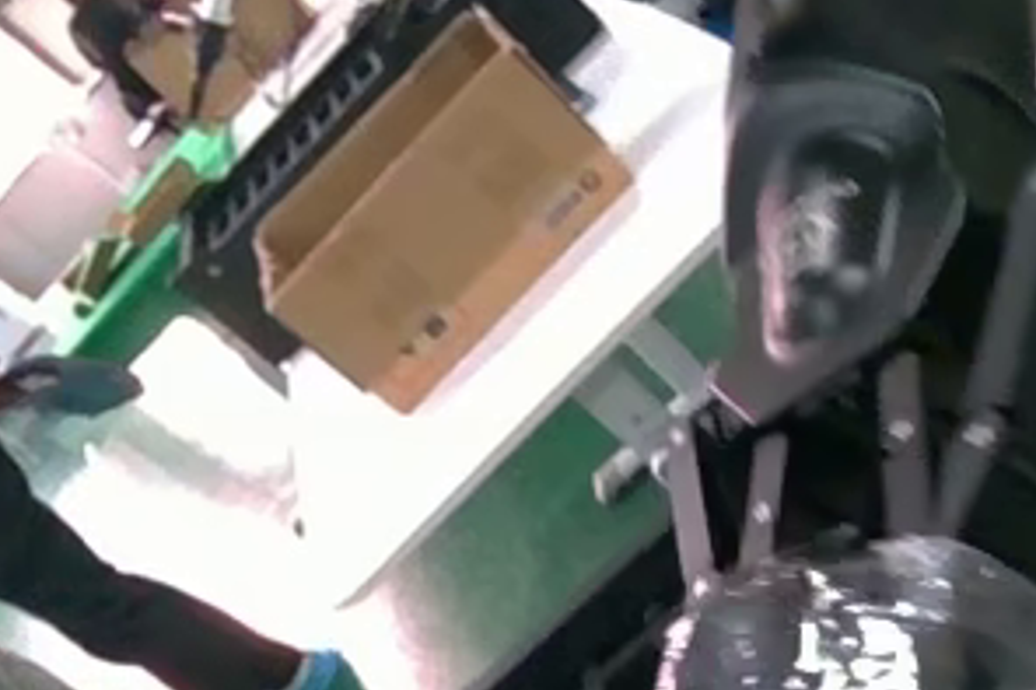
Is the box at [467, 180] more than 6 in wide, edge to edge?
yes
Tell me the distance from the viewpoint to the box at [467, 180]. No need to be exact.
Its depth is about 45 in.
